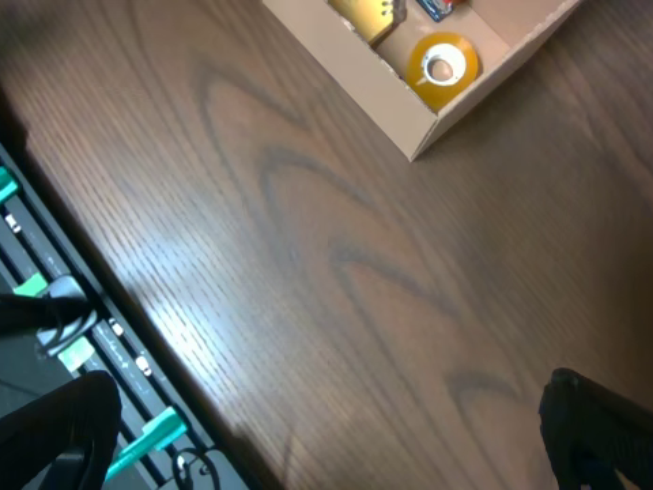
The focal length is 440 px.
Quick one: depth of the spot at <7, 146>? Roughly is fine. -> 36cm
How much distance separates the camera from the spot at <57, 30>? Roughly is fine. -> 38cm
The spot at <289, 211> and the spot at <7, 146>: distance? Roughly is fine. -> 24cm
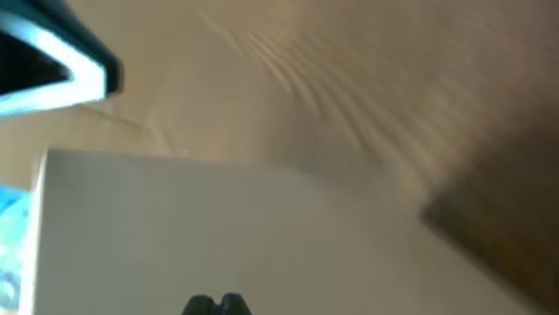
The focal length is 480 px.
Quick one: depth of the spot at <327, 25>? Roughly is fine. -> 43cm
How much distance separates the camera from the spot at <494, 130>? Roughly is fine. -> 28cm
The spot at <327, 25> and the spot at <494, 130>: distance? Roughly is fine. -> 20cm
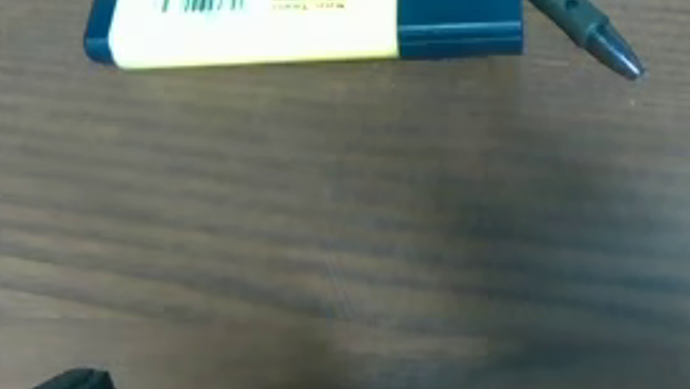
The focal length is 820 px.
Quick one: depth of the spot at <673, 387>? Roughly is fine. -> 18cm
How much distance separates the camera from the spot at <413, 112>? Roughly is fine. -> 22cm
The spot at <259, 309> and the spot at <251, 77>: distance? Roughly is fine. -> 7cm
